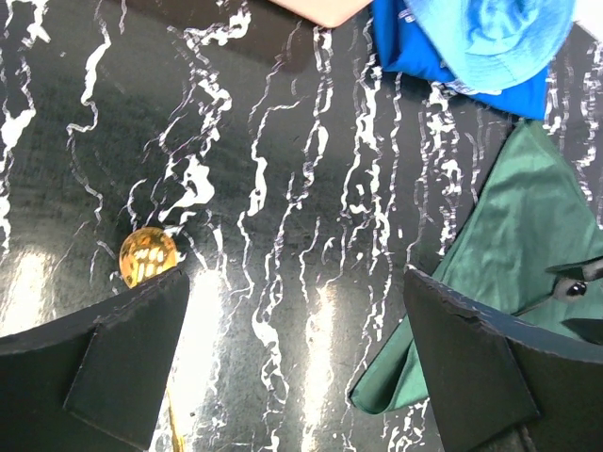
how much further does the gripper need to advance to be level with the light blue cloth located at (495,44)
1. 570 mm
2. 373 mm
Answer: 2
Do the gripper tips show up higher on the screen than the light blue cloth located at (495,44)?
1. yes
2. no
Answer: 2
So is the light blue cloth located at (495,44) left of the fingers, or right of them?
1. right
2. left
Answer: 1
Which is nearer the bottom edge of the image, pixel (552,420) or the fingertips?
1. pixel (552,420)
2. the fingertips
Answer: 1
